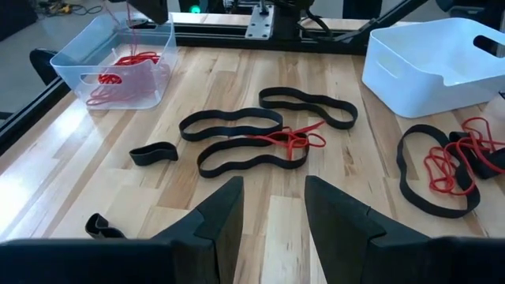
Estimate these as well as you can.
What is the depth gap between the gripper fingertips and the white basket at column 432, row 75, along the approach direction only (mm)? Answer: about 232mm
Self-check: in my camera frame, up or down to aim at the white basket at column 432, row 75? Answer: up
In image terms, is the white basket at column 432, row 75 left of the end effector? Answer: no
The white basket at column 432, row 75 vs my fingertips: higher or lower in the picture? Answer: higher
